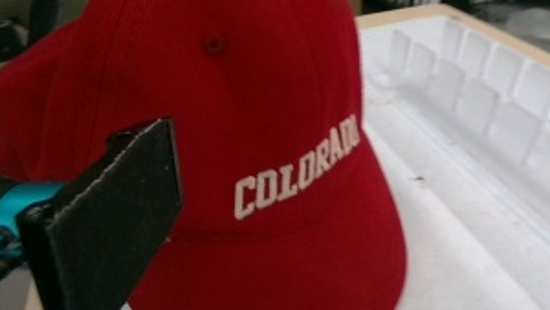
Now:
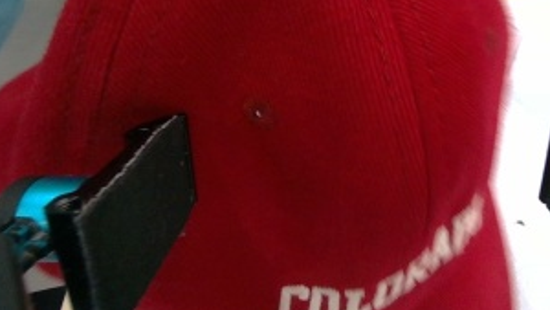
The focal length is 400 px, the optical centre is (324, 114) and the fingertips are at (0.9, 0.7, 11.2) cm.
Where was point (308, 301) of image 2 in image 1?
[255, 189]
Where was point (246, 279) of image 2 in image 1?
[208, 189]
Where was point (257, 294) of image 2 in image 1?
[219, 195]
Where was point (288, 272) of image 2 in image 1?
[239, 170]
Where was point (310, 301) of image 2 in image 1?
[257, 188]
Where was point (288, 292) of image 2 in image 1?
[241, 185]
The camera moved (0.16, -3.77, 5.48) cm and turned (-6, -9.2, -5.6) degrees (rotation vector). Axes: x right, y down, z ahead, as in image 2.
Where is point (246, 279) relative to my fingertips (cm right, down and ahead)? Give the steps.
In image 1: (208, 189)
Lens distortion: small
Without the rotation = (208, 189) rotated by (6, 9.2, 5.6) degrees = (272, 137)
Shift in y = 137 - 279 = -142 px
Pixels from centre = 137 - 114 = 23 px
Depth = (focal length × move down - pixels from centre × move ahead) / shift = (400 × (-3.77) - 23 × 5.48) / (-142) = (-1508 - 126.04) / (-142) = -1634.04 / (-142) = 11.5 cm
Right of the camera = (x - centre x) × depth / focal length = (246 - 324) × 11.5 / 400 = -2.2 cm
Down from the camera = (y - centre y) × depth / focal length = (279 - 114) × 11.5 / 400 = 4.7 cm
Offset = (right, down, depth) - fingertips = (-2.2, 4.7, 11.5) - (0.9, 0.7, 11.2) = (-3.1, 4.0, 0.3) cm
Would closing now pinch that exact spot? no
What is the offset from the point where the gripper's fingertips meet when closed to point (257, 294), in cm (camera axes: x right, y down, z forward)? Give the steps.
In image 1: (219, 195)
Lens distortion: small
Without the rotation = (219, 195) rotated by (6, 9.2, 5.6) degrees = (281, 143)
Shift in y = 143 - 294 = -151 px
Pixels from centre = 143 - 114 = 29 px
Depth = (focal length × move down - pixels from centre × move ahead) / shift = (400 × (-3.77) - 29 × 5.48) / (-151) = (-1508 - 158.92) / (-151) = -1666.92 / (-151) = 11.0 cm
Right of the camera = (x - centre x) × depth / focal length = (257 - 324) × 11.0 / 400 = -1.8 cm
Down from the camera = (y - centre y) × depth / focal length = (294 - 114) × 11.0 / 400 = 5.0 cm
Offset = (right, down, depth) - fingertips = (-1.8, 5.0, 11.0) - (0.9, 0.7, 11.2) = (-2.7, 4.3, -0.2) cm
Would closing now pinch that exact spot? no
